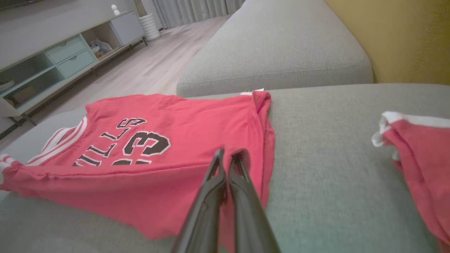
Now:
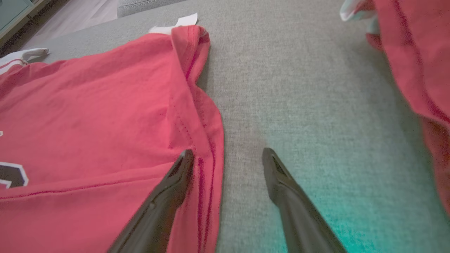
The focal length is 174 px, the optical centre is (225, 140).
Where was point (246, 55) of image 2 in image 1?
[300, 157]
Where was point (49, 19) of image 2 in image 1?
[107, 72]
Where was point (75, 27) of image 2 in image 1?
[127, 82]
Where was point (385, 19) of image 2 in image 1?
[406, 163]
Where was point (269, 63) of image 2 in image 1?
[319, 167]
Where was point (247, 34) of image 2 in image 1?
[298, 139]
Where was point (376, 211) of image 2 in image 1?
out of view
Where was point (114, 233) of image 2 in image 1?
out of view
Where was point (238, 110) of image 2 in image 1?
[299, 203]
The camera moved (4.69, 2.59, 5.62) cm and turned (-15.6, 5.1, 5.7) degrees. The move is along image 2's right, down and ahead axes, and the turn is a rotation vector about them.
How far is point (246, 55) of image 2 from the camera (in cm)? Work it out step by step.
Match in image 1: (300, 157)
Lens distortion: small
Without the rotation = (300, 157) rotated by (15.6, -5.1, -5.7) degrees = (282, 103)
Shift in y = 103 − 55 = 48 px
Pixels from centre = 103 − 140 = -37 px
Depth = (focal length × move down − pixels from centre × move ahead) / shift = (174 × 2.59 − (-37) × 5.62) / 48 = (450.66 − (-207.94)) / 48 = 658.6 / 48 = 13.7 cm
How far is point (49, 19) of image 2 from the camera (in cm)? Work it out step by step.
Match in image 1: (107, 72)
Lens distortion: too large to triangulate
Depth by eye ≈ 161.9 cm
